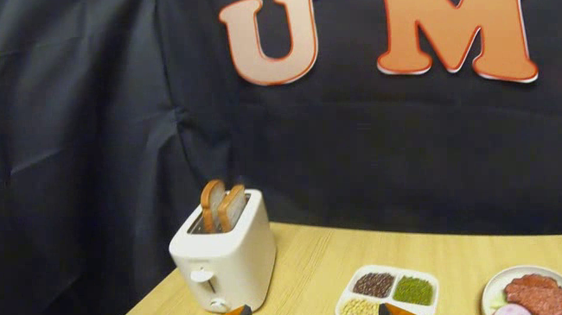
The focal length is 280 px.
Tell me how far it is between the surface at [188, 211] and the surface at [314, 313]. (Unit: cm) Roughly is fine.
Around 68 centimeters, point to point.
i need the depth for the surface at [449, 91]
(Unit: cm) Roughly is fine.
51 centimeters or so.
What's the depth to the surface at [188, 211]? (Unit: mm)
That's 960 millimeters.
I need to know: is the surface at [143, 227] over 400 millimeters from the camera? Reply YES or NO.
YES.
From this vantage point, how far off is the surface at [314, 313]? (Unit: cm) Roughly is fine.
41 centimeters or so.
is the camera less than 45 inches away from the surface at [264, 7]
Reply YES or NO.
YES.
